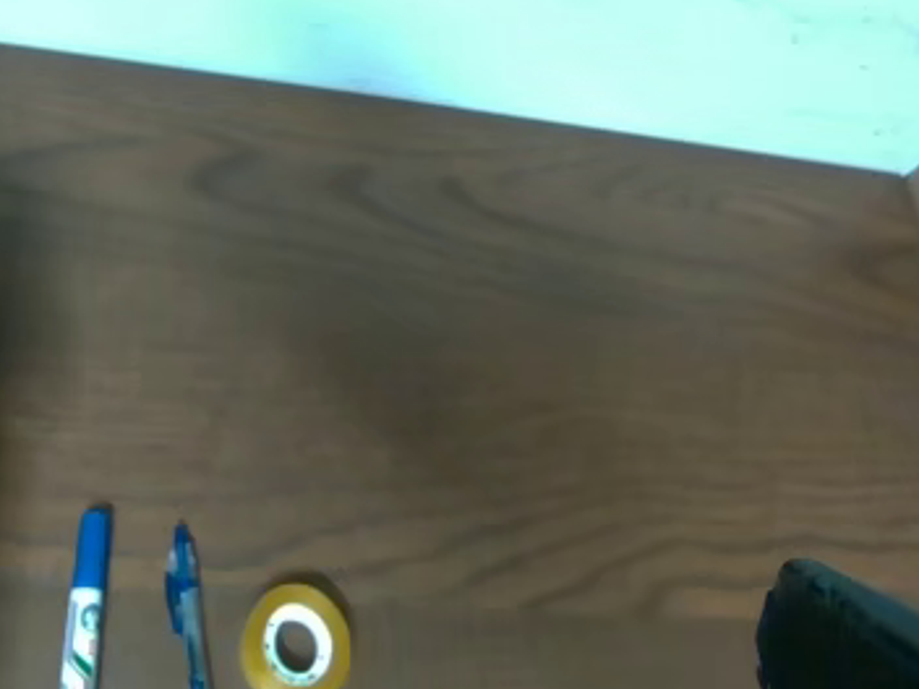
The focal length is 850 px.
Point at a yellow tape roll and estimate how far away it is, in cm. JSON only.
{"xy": [288, 682], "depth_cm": 40.6}
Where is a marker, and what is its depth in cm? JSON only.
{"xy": [79, 656], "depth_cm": 39.6}
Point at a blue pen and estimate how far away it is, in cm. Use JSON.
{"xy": [184, 591], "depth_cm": 42.9}
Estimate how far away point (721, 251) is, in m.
0.60
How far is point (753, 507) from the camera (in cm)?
51.5
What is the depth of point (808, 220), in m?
0.64
